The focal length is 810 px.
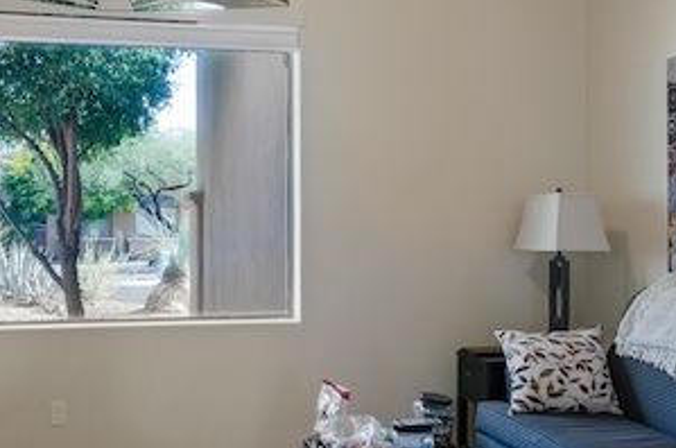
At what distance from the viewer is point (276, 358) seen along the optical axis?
4018 millimetres

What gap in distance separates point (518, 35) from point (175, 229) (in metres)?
2.07

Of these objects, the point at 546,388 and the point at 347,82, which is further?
the point at 347,82

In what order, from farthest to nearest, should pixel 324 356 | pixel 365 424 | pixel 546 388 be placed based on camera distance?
pixel 324 356 → pixel 546 388 → pixel 365 424

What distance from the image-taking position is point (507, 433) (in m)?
3.39

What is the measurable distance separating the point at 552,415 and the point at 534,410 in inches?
2.9

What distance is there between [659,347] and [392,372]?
1331 mm

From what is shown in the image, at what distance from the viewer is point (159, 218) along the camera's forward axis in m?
4.03

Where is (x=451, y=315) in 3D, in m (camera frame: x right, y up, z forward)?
(0.58, -0.48, 4.25)

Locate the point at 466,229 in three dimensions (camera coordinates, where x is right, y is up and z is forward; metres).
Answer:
(0.66, -0.03, 4.27)

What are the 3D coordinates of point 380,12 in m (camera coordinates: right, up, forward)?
(0.21, 1.08, 4.14)

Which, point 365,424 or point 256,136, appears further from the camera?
point 256,136

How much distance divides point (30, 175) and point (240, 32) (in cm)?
124

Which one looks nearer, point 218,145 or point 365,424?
point 365,424

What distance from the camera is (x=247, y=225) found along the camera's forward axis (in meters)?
4.13

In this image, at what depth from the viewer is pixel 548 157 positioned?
4.40 metres

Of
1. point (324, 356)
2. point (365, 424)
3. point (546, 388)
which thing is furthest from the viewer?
point (324, 356)

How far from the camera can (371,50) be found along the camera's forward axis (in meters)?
4.13

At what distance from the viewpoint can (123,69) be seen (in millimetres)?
3942

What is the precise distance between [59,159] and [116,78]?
1.60 feet

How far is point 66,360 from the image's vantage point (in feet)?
12.3

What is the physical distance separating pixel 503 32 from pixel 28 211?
8.52 ft

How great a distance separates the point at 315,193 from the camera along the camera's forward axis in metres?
4.06
